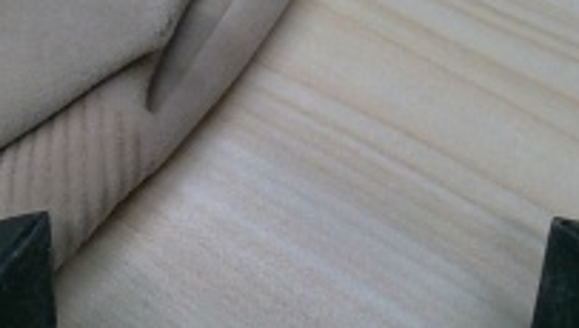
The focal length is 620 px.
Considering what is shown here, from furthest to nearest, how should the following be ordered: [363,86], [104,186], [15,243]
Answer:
[363,86], [104,186], [15,243]

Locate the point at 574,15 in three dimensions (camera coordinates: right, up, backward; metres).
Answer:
(0.064, 0.033, -0.149)

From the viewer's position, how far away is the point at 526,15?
0.488 feet

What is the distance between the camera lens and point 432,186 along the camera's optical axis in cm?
12.4

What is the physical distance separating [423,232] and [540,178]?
27 mm

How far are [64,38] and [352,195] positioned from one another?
0.06 m

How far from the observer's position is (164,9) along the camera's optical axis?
124mm

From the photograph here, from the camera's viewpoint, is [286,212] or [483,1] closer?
[286,212]

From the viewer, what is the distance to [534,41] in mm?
145

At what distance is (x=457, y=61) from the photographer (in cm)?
14.1

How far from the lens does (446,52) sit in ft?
0.47

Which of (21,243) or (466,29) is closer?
(21,243)

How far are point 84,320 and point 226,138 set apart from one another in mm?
46

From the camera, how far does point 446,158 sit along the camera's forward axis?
0.13m

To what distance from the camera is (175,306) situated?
10.7cm

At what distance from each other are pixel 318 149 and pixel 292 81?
0.058 feet

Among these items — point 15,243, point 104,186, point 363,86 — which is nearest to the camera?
point 15,243

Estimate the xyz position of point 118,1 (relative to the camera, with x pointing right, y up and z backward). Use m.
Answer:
(-0.035, 0.033, -0.124)

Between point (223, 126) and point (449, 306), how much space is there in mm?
56

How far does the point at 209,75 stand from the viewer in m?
0.13

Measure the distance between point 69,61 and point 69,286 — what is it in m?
0.04

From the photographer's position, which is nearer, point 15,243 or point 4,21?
point 15,243

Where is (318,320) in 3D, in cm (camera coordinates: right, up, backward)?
(0.5, -2.8, -10.8)
